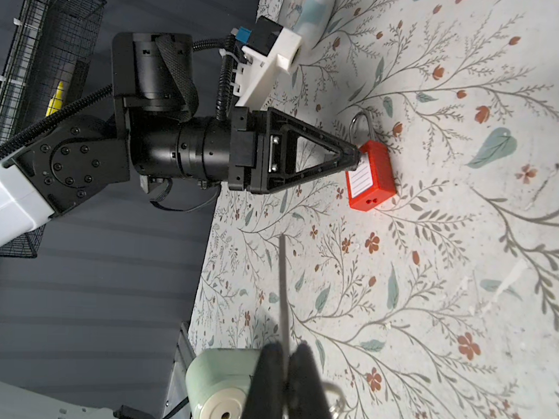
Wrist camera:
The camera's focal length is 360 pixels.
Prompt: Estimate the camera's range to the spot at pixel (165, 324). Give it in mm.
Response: Approx. 774 mm

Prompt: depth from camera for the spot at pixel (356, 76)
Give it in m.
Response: Approx. 0.367 m

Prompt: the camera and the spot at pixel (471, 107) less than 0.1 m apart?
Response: No

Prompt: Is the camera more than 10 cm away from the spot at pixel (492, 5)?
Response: Yes

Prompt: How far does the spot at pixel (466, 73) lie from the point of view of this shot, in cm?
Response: Approx. 24.7 cm

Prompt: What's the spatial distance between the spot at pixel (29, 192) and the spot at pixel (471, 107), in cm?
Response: Approx. 33.8 cm

